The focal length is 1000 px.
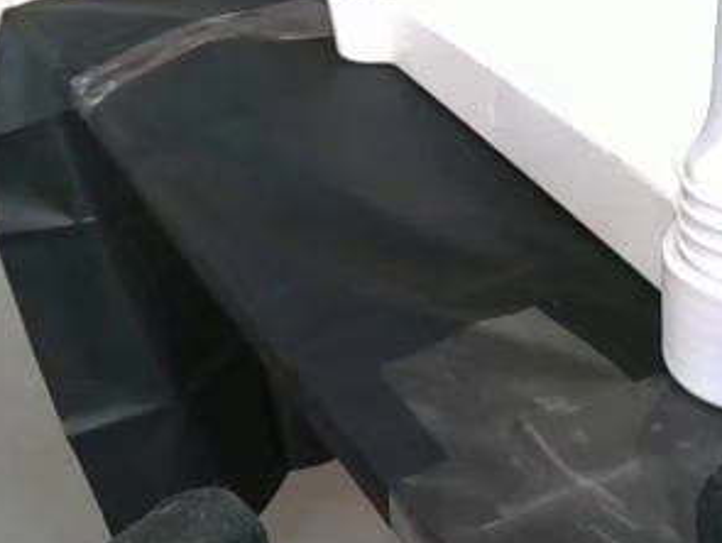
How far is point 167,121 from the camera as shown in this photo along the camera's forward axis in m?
0.483

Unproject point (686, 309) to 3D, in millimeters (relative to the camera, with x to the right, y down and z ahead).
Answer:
(84, 10, 252)

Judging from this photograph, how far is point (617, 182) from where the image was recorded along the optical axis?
12.30 inches

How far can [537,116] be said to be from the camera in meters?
0.359

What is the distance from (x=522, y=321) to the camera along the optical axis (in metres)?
0.298

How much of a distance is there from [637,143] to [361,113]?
0.543ft

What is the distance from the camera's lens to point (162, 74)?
544 millimetres

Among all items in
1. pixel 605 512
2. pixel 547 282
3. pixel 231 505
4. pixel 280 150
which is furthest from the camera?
pixel 280 150

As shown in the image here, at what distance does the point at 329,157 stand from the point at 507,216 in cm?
9.7

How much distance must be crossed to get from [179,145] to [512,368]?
232mm

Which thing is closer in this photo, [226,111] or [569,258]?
[569,258]

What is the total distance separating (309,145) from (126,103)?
128 mm

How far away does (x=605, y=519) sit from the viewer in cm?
22.3

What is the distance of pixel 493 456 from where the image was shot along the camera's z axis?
24.9 centimetres

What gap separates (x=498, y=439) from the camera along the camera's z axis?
25.4 cm

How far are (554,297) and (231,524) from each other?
227 millimetres

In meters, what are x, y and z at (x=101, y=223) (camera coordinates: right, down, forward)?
(-0.202, -0.035, 0.804)

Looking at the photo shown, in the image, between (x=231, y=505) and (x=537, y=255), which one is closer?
(x=231, y=505)

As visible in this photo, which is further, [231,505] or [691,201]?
[691,201]

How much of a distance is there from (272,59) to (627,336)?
0.311 m

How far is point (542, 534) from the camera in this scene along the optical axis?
223 mm

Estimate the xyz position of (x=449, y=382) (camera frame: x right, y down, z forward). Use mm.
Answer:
(25, 32, 279)

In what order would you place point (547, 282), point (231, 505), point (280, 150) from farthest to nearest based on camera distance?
point (280, 150) → point (547, 282) → point (231, 505)
